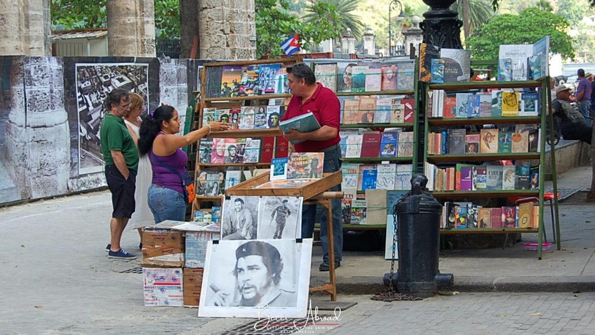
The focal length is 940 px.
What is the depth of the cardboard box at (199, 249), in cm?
783.6
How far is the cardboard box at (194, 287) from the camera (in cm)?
786.7
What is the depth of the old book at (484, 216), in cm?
932.8
